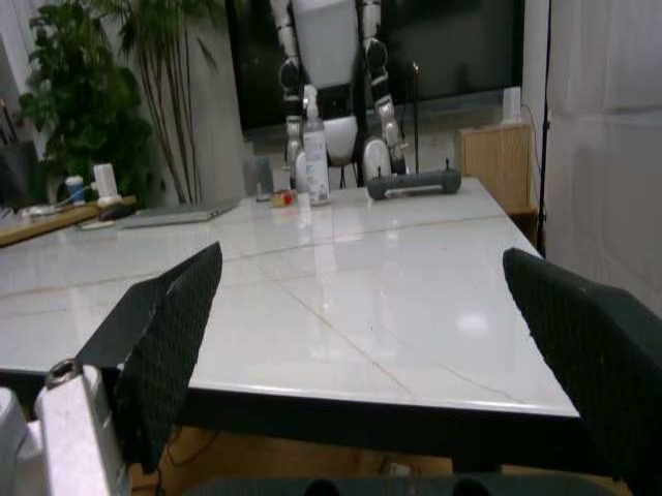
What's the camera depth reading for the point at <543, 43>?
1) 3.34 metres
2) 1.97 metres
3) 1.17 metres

2

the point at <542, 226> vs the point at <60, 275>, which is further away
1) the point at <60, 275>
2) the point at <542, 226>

2

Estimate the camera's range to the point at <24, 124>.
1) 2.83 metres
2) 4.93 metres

1

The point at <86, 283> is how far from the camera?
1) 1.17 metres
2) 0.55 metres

2

